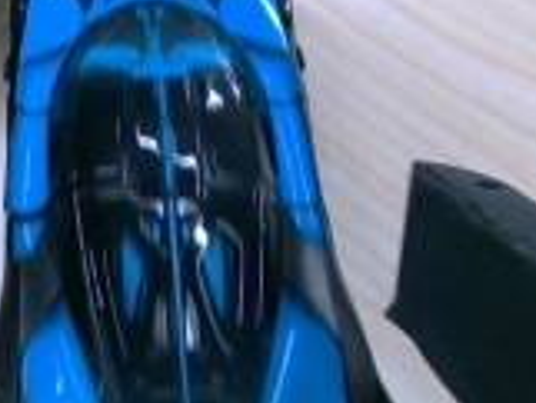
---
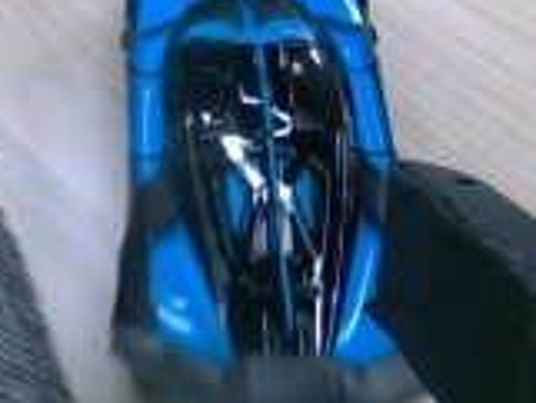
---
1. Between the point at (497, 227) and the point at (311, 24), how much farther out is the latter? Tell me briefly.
I'd say 11.0 cm.
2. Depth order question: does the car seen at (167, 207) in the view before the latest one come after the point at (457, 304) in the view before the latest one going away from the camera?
Yep
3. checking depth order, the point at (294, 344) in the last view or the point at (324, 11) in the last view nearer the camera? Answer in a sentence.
It looks like the point at (294, 344) in the last view is nearer.
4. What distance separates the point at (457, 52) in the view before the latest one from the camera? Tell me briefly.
20.2 cm.
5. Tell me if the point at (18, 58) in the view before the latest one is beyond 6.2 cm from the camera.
Yep
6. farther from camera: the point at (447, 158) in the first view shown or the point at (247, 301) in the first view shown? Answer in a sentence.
I'd go with the point at (447, 158) in the first view shown.
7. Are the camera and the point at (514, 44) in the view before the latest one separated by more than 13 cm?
Yep
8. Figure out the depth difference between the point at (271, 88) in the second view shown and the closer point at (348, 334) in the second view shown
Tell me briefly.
Around 2.3 cm, I think.
